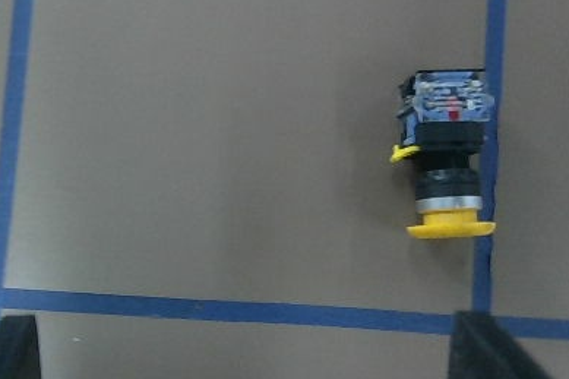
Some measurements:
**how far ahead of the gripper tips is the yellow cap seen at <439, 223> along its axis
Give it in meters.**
0.157

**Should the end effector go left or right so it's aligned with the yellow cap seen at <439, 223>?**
right

